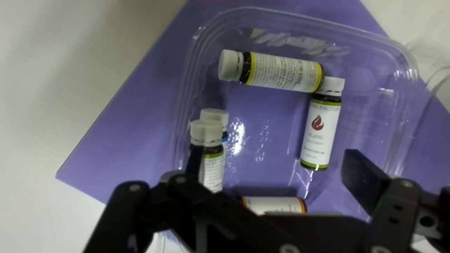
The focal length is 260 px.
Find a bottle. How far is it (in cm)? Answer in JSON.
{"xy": [260, 69], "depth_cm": 18.6}
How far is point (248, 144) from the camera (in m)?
0.223
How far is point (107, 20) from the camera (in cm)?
17.8
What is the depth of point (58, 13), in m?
0.171
